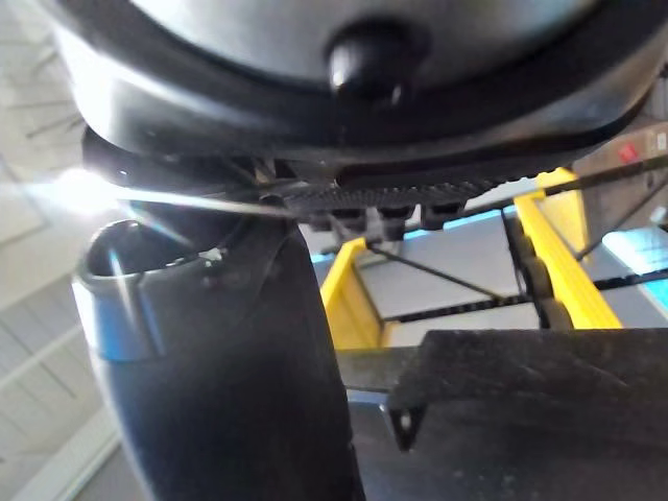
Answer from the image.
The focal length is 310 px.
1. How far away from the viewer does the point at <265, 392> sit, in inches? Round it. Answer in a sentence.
The distance between the lens and the point at <265, 392> is 3 in.
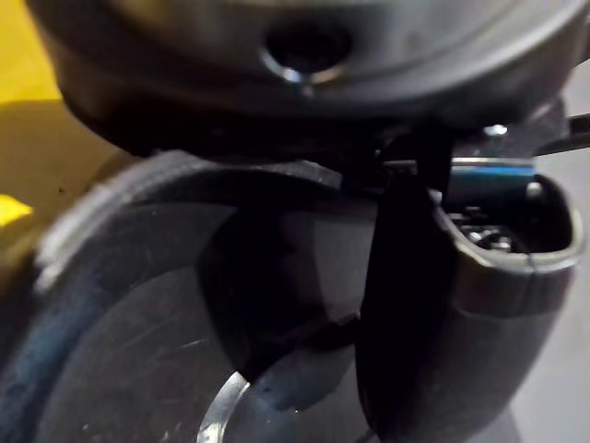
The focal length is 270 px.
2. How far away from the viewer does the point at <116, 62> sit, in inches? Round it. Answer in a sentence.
The distance between the lens and the point at <116, 62> is 2 in.
